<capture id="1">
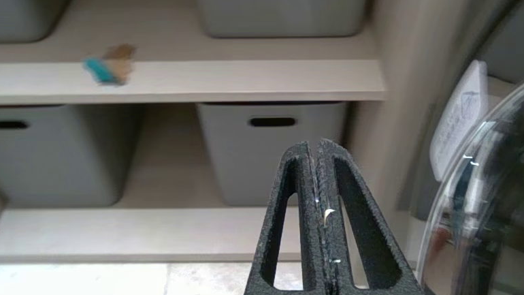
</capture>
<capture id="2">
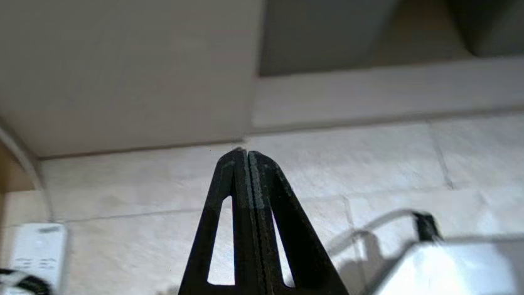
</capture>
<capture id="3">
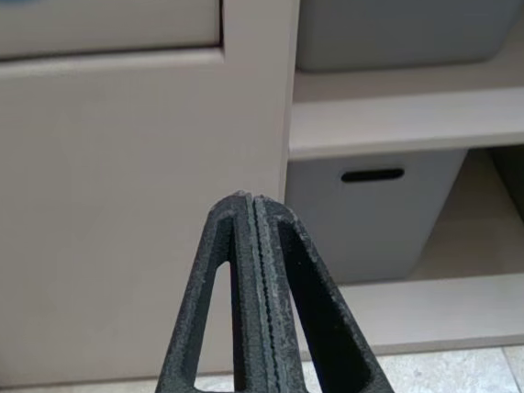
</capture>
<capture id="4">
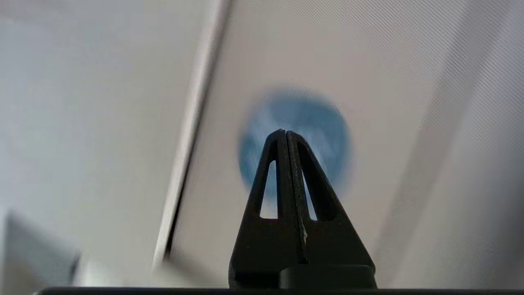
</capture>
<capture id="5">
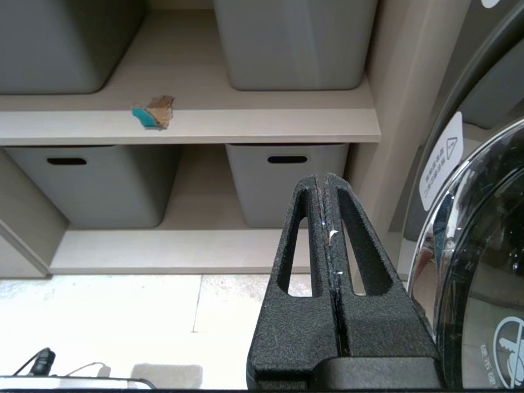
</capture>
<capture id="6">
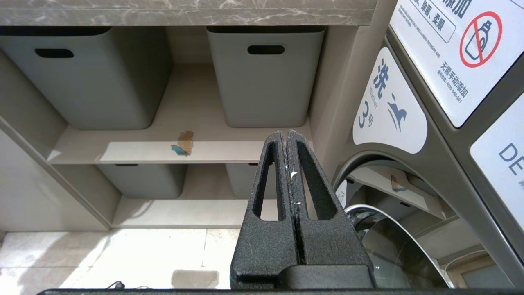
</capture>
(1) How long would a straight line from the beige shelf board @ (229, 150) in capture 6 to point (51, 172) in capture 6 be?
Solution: The distance is about 50.0 centimeters.
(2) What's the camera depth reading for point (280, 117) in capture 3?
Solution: Maybe 53.6 centimeters.
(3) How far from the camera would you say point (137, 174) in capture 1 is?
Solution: Looks like 100.5 centimeters.
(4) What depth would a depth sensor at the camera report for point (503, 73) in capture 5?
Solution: Approximately 22.8 centimeters.
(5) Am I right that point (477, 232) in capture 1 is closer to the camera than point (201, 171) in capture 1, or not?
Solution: Yes
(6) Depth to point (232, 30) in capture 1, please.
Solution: Its depth is about 62.7 centimeters.
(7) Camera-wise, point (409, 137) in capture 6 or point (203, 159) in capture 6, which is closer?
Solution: Point (409, 137) in capture 6, by the look of it.
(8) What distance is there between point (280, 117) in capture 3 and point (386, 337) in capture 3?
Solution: They're about 50.5 centimeters apart.
